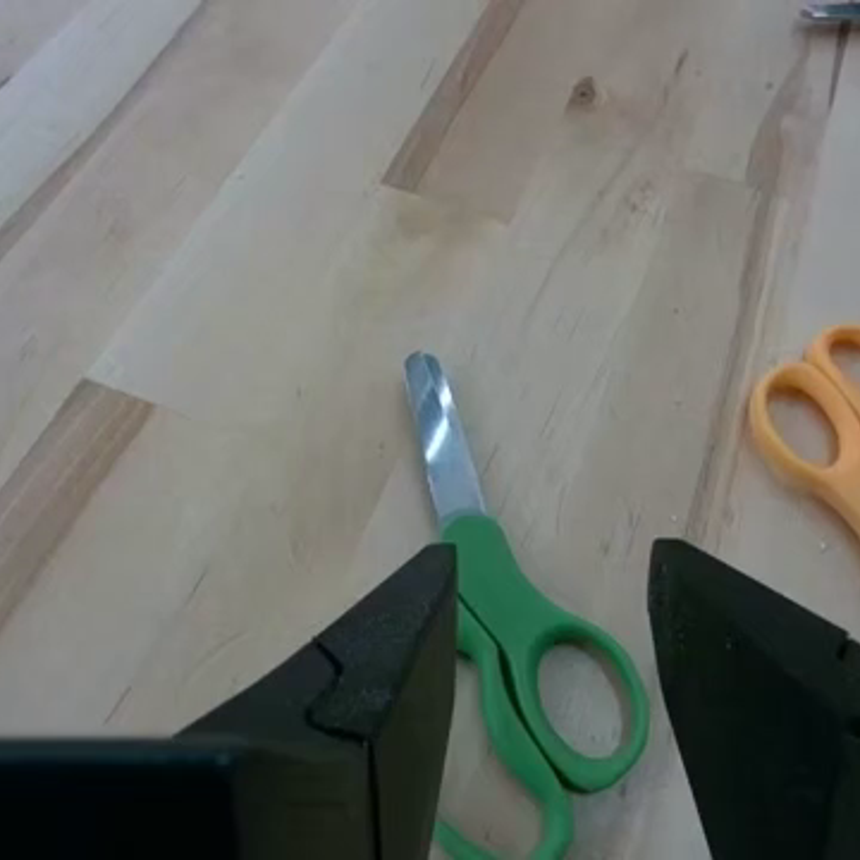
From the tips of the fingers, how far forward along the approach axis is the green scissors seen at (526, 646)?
Around 2.1 inches.
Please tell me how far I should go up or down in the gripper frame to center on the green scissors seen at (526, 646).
Down by 2.0 inches.
